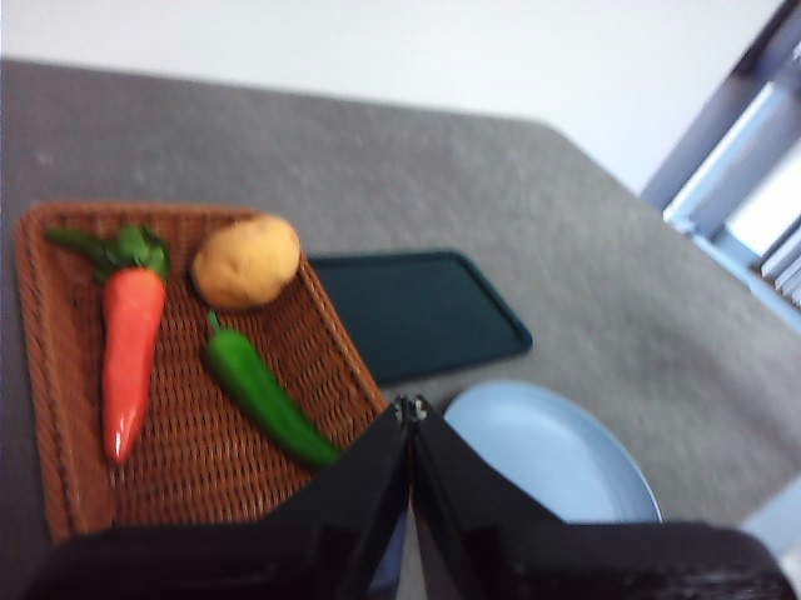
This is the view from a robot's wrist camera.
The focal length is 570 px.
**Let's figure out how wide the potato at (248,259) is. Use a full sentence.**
The width across the potato at (248,259) works out to 8.3 cm.

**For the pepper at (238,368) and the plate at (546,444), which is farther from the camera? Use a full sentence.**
Ranking the pepper at (238,368) and the plate at (546,444) by depth, the farther comes out as the plate.

